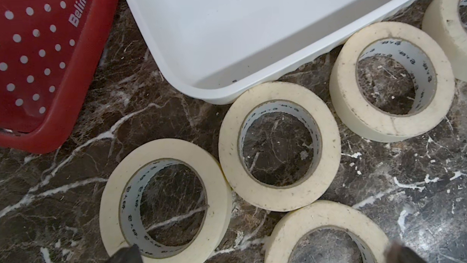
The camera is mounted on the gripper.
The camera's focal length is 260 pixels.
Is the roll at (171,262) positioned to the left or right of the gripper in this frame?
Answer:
Left!
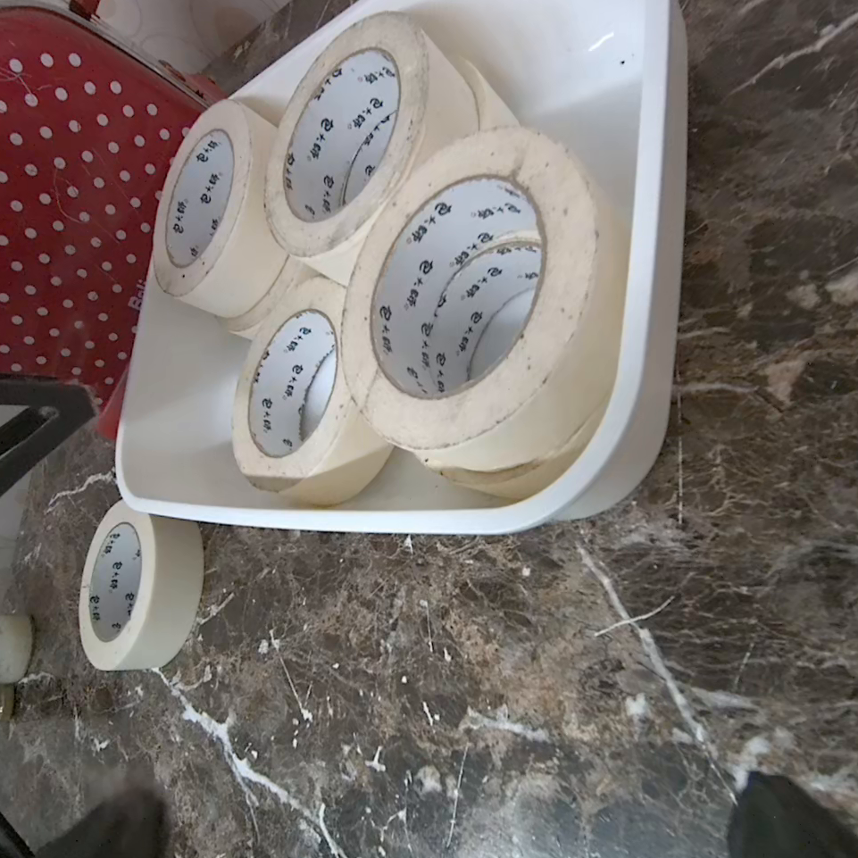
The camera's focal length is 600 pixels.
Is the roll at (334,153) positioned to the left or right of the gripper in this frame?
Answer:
Left!
